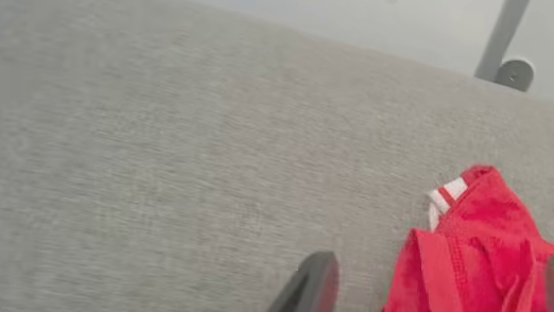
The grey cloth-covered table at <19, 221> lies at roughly 23 centimetres from the camera.
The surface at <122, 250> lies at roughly 23 centimetres from the camera.
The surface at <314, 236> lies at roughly 24 centimetres from the camera.
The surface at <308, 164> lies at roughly 27 centimetres from the camera.
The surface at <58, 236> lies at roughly 23 centimetres from the camera.
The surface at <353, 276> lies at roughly 23 centimetres from the camera.
